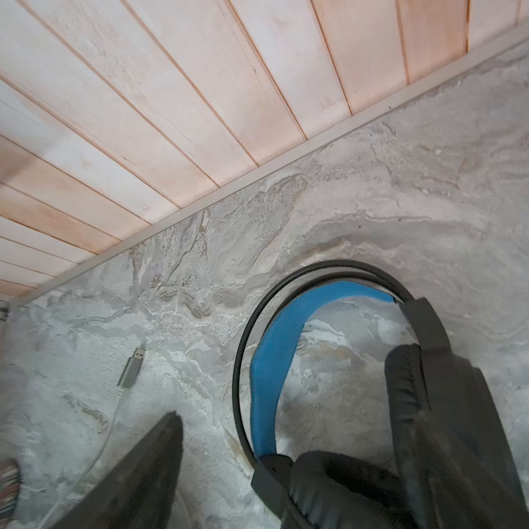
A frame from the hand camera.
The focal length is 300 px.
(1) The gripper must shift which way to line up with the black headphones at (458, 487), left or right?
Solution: right
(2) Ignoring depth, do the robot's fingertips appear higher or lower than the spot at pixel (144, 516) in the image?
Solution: higher
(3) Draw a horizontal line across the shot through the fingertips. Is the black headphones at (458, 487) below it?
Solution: yes
